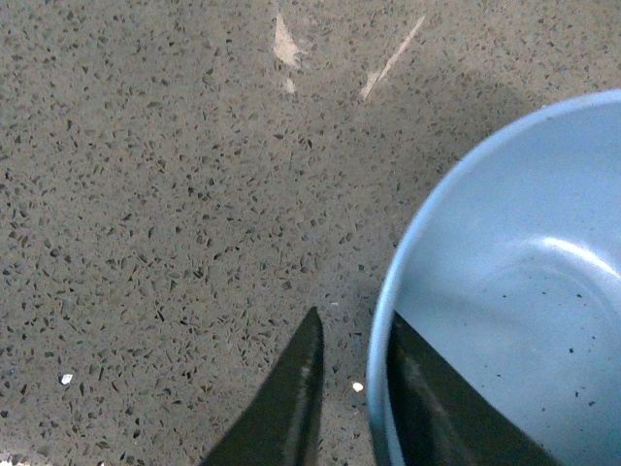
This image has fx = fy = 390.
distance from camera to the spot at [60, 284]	0.12 metres
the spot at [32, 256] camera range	0.12 metres
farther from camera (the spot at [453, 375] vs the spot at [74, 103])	the spot at [74, 103]
